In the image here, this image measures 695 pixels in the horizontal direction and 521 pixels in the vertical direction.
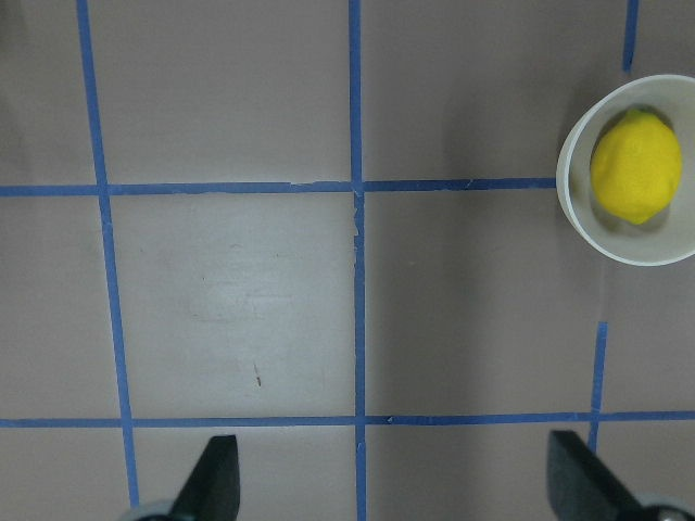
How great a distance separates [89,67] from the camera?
45.3 centimetres

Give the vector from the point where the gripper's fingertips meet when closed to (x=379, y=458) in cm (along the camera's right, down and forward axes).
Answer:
(1.8, 14.9, 36.9)

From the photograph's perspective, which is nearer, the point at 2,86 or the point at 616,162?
the point at 616,162

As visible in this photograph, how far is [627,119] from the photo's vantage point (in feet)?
1.398

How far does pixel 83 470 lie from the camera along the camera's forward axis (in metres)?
0.533

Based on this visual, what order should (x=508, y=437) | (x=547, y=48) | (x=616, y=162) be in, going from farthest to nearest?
(x=508, y=437), (x=547, y=48), (x=616, y=162)

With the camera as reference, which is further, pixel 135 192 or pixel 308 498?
pixel 308 498

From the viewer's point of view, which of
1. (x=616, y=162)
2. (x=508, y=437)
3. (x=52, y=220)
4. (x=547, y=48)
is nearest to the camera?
(x=616, y=162)

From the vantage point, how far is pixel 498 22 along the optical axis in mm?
444

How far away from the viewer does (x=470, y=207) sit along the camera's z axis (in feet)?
1.566

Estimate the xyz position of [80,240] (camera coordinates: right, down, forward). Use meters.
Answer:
(-0.259, -0.021, 0.485)

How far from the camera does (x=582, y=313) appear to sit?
1.633 ft

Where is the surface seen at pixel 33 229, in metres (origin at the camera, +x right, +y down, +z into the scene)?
(-0.305, -0.032, 0.483)

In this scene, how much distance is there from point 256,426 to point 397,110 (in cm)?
34.5

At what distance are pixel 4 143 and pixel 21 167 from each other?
0.025 m

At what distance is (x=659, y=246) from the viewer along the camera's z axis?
1.438ft

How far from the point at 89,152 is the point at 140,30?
4.71 inches

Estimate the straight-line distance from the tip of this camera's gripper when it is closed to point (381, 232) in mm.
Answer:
334

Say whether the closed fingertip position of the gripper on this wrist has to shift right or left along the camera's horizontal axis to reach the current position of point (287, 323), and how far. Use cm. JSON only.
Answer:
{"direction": "left", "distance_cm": 7.5}

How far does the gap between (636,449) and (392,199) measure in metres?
0.370

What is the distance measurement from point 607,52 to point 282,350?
1.347 ft

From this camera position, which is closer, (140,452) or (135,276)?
(135,276)

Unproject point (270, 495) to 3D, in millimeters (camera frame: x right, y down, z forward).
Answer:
(-85, 250, 539)

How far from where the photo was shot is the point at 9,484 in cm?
53.7

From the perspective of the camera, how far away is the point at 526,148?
0.467m

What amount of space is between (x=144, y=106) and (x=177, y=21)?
0.081 meters

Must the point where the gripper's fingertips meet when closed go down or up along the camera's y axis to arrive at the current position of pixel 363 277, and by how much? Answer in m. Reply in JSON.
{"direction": "up", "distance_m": 0.043}
